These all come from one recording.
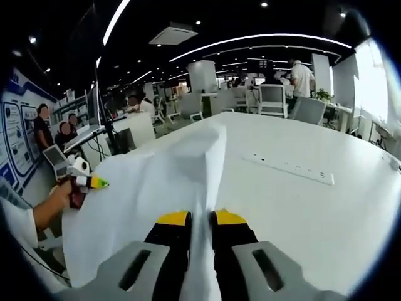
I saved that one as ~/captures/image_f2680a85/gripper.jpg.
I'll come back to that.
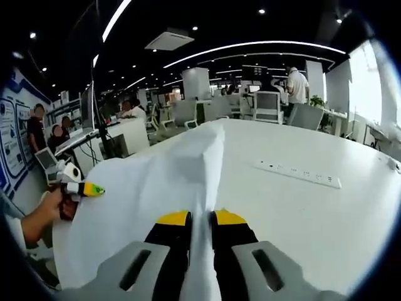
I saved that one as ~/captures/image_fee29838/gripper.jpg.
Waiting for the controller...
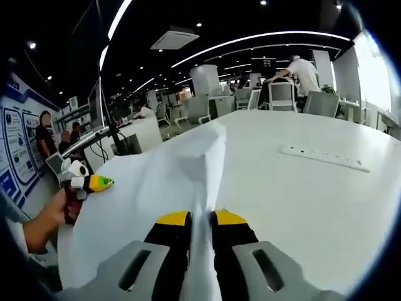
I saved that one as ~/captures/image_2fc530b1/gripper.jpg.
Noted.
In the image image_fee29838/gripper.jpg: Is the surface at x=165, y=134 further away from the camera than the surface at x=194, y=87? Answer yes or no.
no
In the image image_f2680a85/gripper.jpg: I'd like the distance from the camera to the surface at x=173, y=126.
about 2.23 m
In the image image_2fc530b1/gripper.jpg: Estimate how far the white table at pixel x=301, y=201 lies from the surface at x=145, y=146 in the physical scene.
about 1.97 m
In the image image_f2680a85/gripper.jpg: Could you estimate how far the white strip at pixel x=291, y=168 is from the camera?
about 0.31 m
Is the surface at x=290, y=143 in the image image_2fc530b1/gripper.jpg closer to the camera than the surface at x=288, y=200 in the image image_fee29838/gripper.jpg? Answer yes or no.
no
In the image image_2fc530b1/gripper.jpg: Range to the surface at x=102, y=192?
about 0.28 m
